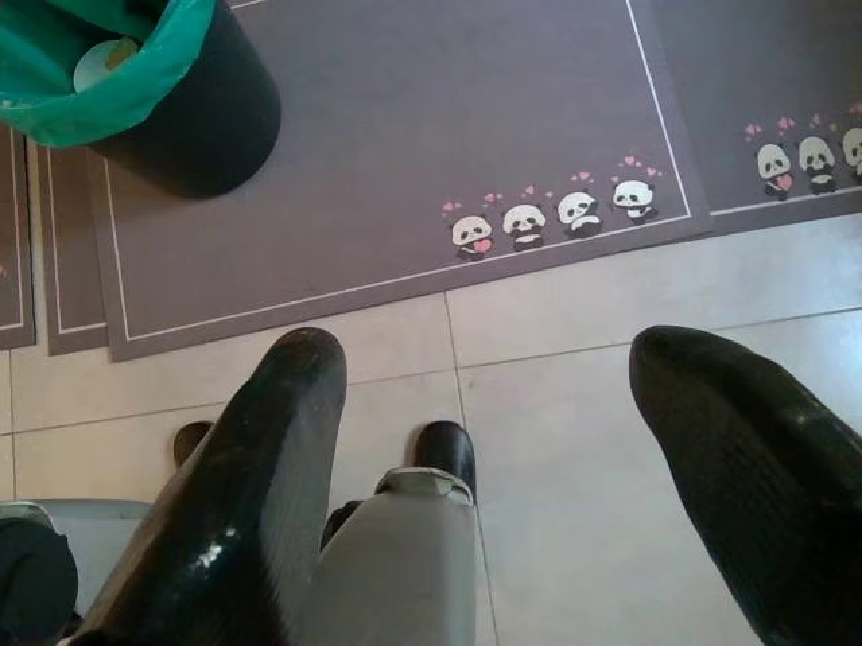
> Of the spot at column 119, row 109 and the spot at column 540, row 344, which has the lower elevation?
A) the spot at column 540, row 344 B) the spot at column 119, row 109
A) the spot at column 540, row 344
